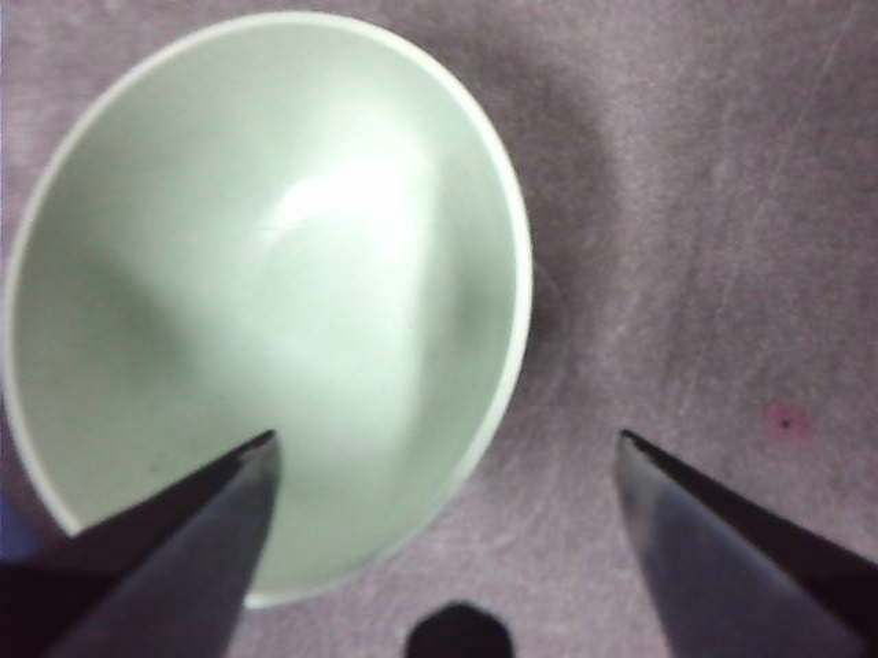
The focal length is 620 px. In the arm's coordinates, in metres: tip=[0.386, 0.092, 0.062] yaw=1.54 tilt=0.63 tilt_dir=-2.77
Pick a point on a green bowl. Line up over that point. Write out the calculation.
Green bowl: pixel (262, 300)
Where the gripper would land: (456, 446)
Gap right in the picture ≈ -0.079 m
Gap up in the picture ≈ 0.048 m
Picture right, in the arm's axes = (cos(yaw), sin(yaw)) = (cos(1.54), sin(1.54)) = (0.031, 1.000)
Picture up, in the arm's axes = (-sin(yaw), cos(yaw)) = (-1.000, 0.031)
Move = gap right * picture right + gap up * picture up = -0.079 * (0.031, 1.000) + 0.048 * (-1.000, 0.031) = (-0.050, -0.078) m
Target = tip + move = (0.386, 0.092) + (-0.050, -0.078) = (0.336, 0.014) m
Distance to move = sqrt((-0.050)^2 + (-0.078)^2) = 0.093 m
Lined up before the move (within 0.02 m)? 0.093 >= 0.02, so no
